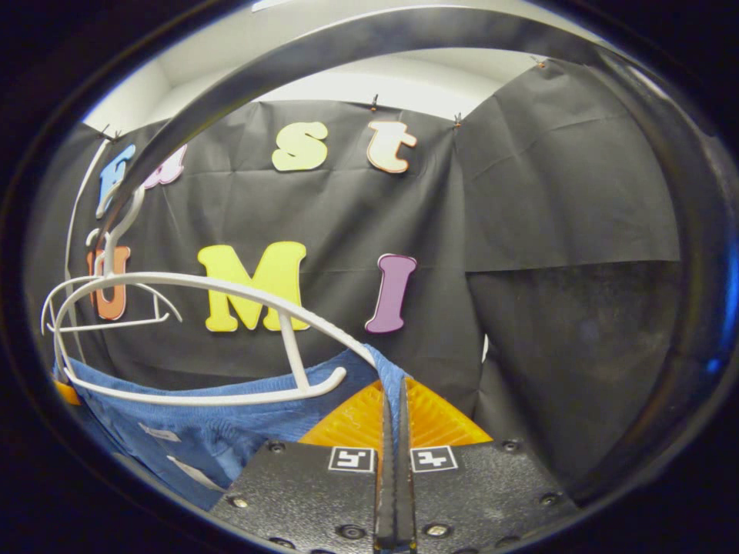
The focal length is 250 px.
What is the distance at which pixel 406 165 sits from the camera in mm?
835

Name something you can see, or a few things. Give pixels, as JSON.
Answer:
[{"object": "rail", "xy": [360, 42]}, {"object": "hanger", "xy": [222, 288]}]

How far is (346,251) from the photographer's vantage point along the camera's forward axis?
75.3 cm

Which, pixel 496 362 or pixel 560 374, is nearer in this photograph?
pixel 560 374

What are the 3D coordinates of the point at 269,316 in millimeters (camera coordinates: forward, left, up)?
(669, 295, -128)

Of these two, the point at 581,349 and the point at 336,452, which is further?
the point at 581,349

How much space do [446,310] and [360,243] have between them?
39.8 cm

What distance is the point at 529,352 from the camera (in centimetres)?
56.8

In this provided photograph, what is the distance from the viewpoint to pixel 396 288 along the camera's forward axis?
2.539ft

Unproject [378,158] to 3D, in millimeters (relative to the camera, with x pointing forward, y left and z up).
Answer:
(801, -23, 491)

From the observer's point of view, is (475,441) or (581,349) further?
(581,349)

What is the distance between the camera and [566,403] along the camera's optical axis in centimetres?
39.9

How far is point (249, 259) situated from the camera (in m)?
0.66

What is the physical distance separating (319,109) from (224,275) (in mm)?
794

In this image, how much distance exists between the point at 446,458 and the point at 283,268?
69.2 centimetres

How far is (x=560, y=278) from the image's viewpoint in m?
0.49

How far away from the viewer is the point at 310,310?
0.70m

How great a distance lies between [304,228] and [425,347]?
58.7cm
